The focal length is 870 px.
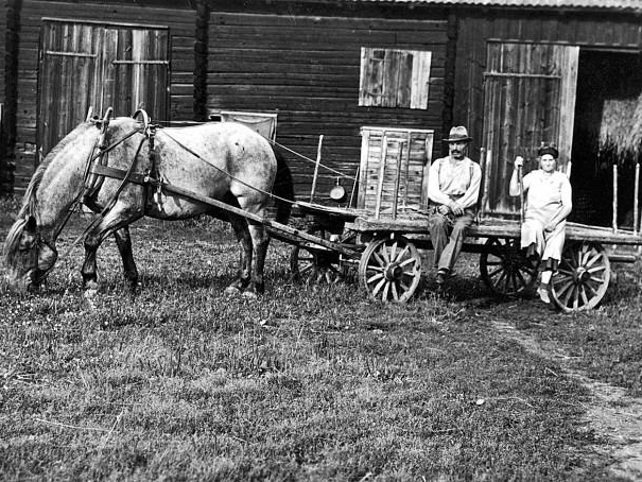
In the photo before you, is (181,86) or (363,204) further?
(181,86)

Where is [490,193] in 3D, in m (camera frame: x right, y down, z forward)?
(2.95, -0.82, 14.99)

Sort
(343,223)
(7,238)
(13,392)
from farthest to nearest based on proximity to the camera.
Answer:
(343,223) → (7,238) → (13,392)

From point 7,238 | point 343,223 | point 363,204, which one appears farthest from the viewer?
point 363,204

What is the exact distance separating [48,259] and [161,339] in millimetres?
1769

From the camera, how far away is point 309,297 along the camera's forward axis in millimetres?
8824

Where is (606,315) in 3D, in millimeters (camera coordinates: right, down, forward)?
(2874, 753, 8658)

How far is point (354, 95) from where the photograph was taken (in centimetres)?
1544

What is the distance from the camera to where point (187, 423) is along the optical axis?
5098mm

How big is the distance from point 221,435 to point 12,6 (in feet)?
42.5

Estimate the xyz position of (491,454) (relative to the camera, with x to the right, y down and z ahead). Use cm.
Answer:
(96, 120, 485)

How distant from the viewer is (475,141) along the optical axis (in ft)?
49.4

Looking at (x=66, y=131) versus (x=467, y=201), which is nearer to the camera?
(x=467, y=201)

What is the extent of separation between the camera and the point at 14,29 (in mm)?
15639

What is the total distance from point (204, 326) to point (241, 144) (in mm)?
2486

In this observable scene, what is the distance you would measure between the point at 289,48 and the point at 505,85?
3882mm

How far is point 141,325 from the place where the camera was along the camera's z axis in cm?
732

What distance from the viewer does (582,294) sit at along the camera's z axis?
904 cm

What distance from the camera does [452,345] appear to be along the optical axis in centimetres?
743

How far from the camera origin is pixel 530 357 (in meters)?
7.17

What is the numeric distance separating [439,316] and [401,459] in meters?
3.81

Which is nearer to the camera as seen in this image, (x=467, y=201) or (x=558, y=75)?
(x=467, y=201)

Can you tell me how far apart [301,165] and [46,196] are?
26.2ft
